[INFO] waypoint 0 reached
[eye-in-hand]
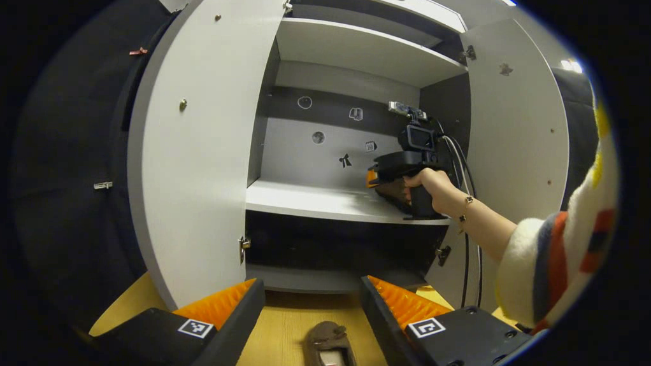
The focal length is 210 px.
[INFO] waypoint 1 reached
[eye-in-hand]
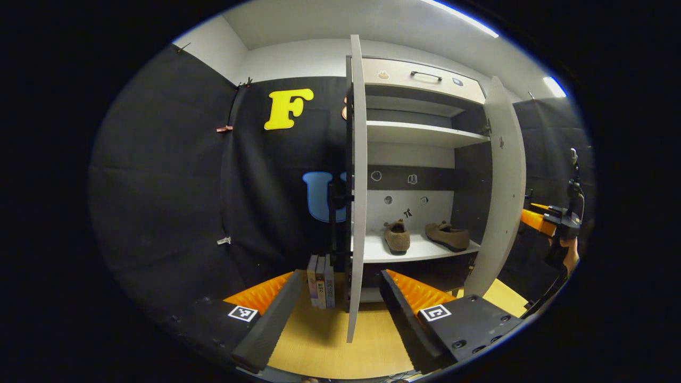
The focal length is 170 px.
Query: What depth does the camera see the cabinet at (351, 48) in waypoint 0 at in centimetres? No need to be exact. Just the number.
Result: 43
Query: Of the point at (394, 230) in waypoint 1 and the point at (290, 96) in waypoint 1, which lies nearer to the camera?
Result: point at (394, 230) in waypoint 1
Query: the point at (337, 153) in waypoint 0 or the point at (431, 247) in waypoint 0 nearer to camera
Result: point at (431, 247) in waypoint 0
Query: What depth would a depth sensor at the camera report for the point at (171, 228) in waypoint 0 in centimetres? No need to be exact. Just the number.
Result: 12
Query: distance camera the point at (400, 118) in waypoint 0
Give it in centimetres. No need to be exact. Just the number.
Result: 62
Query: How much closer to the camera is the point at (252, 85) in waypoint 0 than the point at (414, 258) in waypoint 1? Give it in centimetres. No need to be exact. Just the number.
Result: 21
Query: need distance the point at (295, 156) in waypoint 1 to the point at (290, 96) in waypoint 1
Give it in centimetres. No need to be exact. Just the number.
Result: 46
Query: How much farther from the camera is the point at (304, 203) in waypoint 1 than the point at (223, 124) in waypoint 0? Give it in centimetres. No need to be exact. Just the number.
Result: 80
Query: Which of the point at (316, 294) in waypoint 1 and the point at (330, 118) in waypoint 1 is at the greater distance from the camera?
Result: point at (330, 118) in waypoint 1
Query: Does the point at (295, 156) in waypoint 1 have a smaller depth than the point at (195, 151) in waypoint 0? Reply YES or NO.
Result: NO
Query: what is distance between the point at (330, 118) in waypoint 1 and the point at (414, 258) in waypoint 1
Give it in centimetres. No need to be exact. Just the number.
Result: 95
